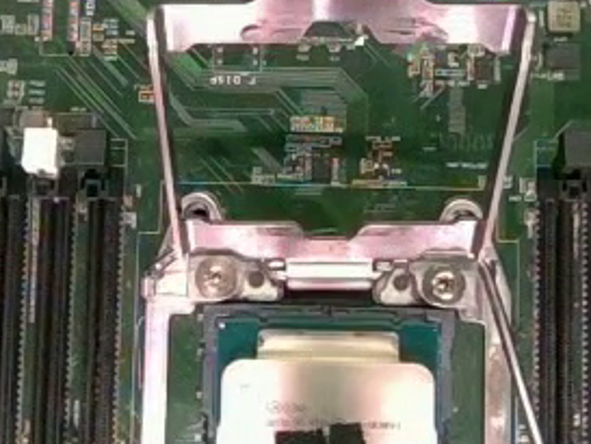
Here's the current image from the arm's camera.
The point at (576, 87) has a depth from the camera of 18 cm.
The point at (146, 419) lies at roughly 18 cm from the camera.
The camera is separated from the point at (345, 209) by 18 cm.
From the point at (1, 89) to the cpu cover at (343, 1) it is 8 cm.
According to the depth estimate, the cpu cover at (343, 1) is 17 cm from the camera.
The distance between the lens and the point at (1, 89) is 18 cm.
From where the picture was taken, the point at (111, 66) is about 18 cm away.
